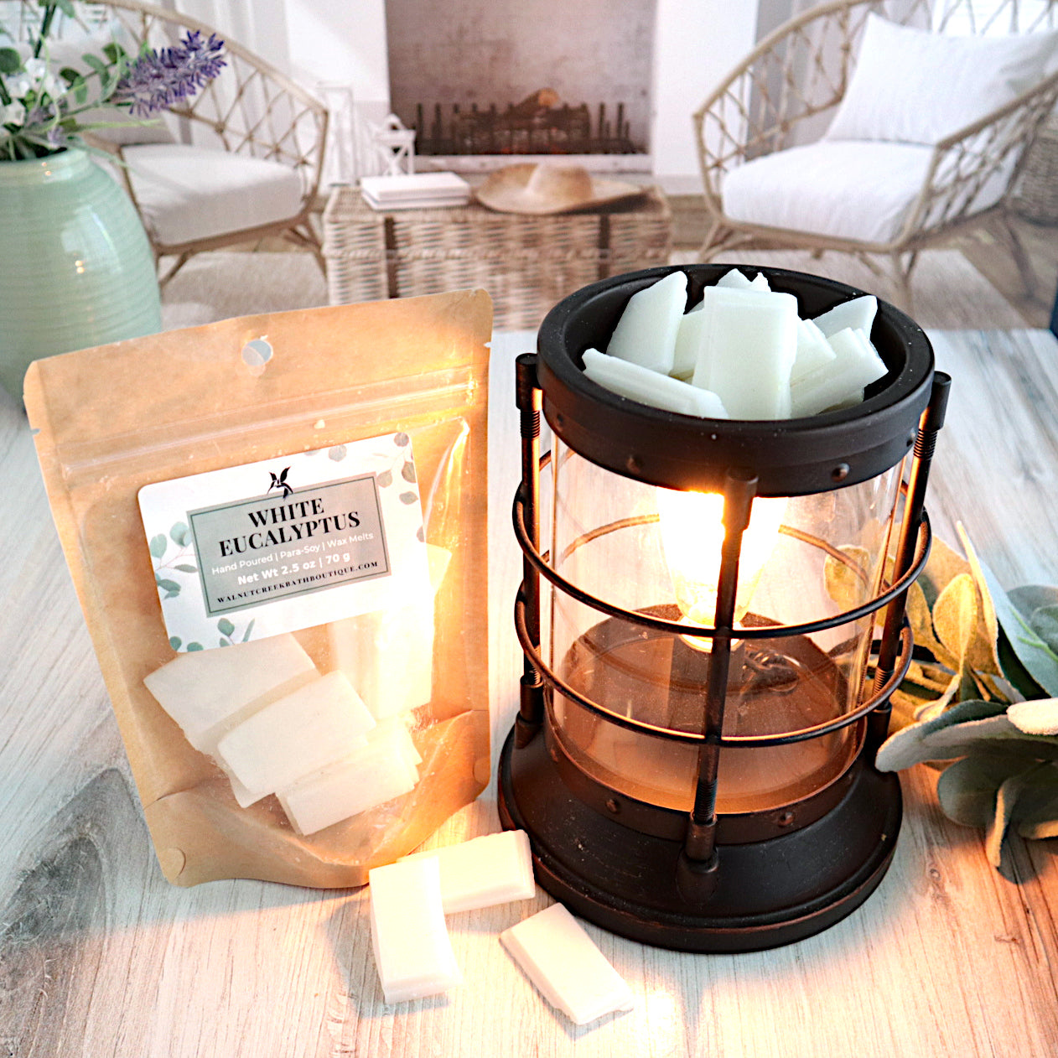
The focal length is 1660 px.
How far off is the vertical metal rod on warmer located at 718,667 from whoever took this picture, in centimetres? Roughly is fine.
It's roughly 47 cm from the lens.
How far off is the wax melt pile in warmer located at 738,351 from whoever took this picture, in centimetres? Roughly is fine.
It's roughly 46 cm from the lens.
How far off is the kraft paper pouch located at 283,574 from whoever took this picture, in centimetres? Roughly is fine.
It's roughly 51 cm from the lens.
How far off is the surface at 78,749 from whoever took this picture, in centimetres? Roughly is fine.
It's roughly 60 cm from the lens.
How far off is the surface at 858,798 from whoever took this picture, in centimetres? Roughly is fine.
It's roughly 54 cm from the lens.
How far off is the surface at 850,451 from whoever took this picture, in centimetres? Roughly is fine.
It's roughly 45 cm from the lens.
